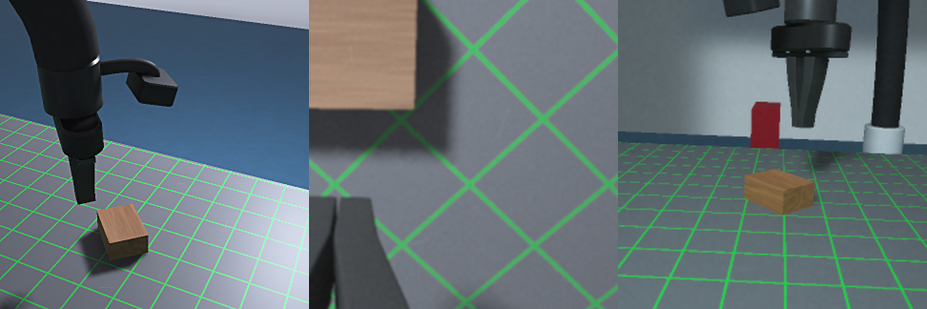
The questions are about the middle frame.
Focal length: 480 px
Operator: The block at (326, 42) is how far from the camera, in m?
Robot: 0.172 meters
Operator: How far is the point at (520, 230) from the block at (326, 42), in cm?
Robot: 13.0 centimeters
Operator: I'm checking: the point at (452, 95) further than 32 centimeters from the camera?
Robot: no
